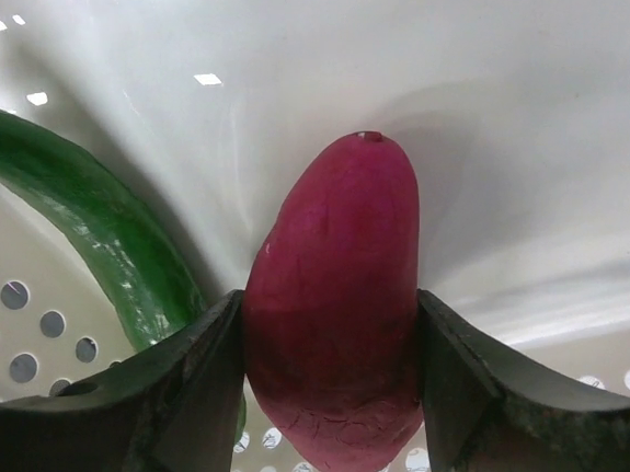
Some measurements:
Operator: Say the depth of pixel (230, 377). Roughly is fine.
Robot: 12 centimetres
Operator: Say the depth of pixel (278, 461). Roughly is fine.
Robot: 18 centimetres
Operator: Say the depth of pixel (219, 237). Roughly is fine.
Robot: 15 centimetres
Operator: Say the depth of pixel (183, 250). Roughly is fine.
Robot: 15 centimetres
